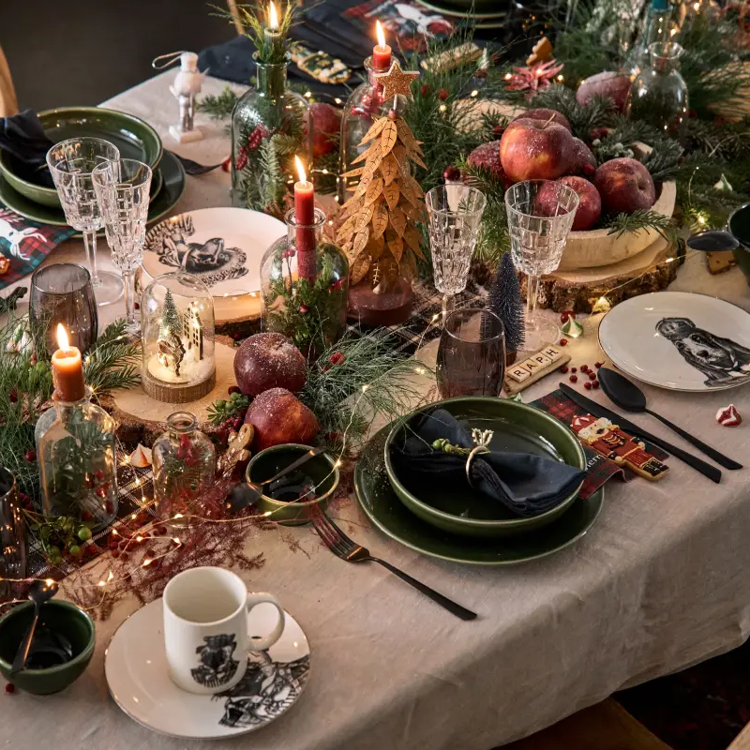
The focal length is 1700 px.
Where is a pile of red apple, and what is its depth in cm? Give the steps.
Position in the image: (564, 165)
Endpoints: (486, 142), (654, 202)
Size in pixels = sqrt((654 - 486)**2 + (202 - 142)**2) = 178 px
Physical size ~ 23.5 cm
Depth = focal length * physical size / size in pixels = 1700 * 23.5 / 178 = 224.4 cm
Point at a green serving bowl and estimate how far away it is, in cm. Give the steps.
Position in the image: (505, 439)
Endpoints: (406, 506), (568, 427)
Size in pixels = sqrt((568 - 406)**2 + (506 - 427)**2) = 180 px
Physical size ~ 20.3 cm
Depth = focal length * physical size / size in pixels = 1700 * 20.3 / 180 = 191.7 cm
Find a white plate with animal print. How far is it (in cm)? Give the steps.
Position in the image: (196, 710)
Endpoints: (106, 678), (306, 681)
Size in pixels = sqrt((306 - 106)**2 + (681 - 678)**2) = 200 px
Physical size ~ 19.6 cm
Depth = focal length * physical size / size in pixels = 1700 * 19.6 / 200 = 166.6 cm
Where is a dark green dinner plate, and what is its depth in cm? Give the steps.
Position in the image: (454, 543)
Endpoints: (356, 498), (568, 546)
Size in pixels = sqrt((568 - 356)**2 + (546 - 498)**2) = 217 px
Physical size ~ 23.5 cm
Depth = focal length * physical size / size in pixels = 1700 * 23.5 / 217 = 184.1 cm
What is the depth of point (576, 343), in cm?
218.7
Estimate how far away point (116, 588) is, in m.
1.791
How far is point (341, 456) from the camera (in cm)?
195.7
